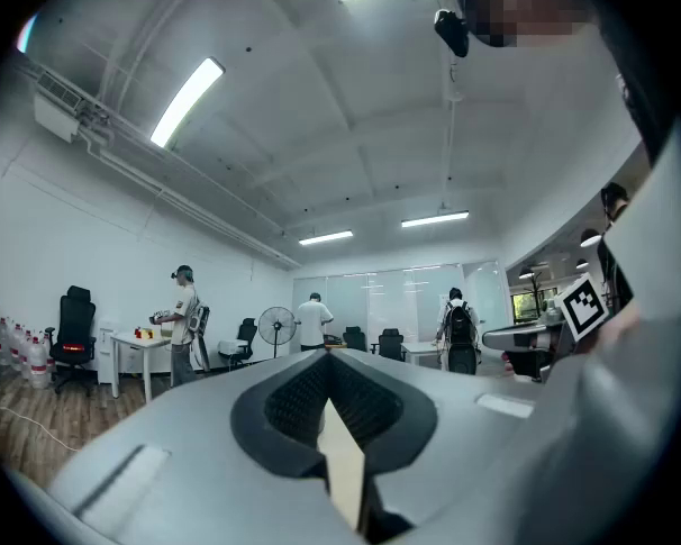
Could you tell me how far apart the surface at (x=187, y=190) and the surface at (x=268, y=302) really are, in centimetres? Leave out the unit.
330.5
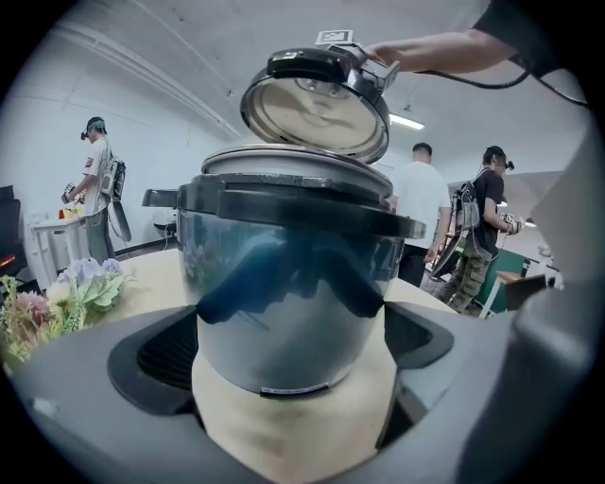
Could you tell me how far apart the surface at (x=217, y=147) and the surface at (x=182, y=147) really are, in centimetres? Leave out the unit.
117.4
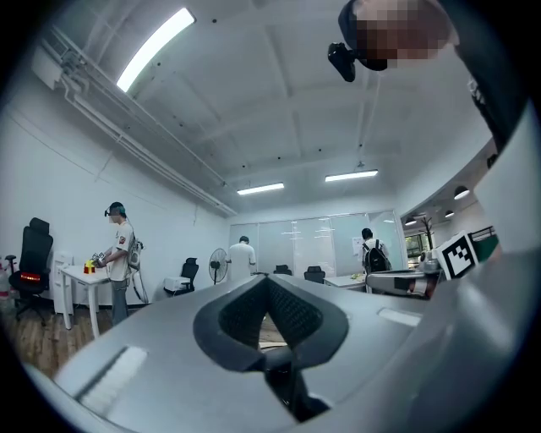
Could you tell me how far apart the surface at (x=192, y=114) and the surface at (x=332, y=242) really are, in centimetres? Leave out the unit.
477.6
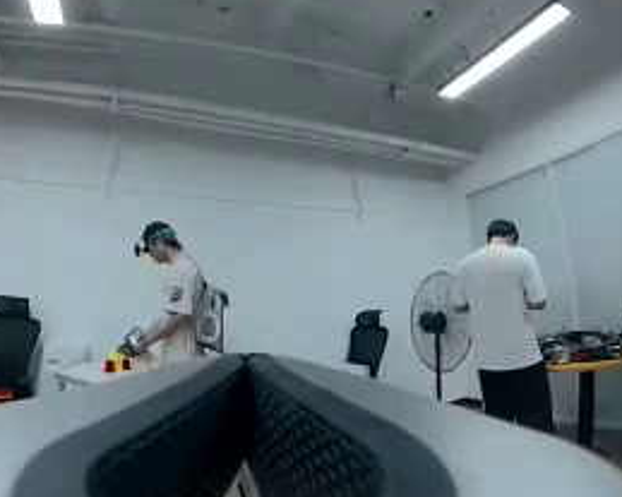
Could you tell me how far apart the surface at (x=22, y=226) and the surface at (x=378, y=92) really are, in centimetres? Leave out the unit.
409.4
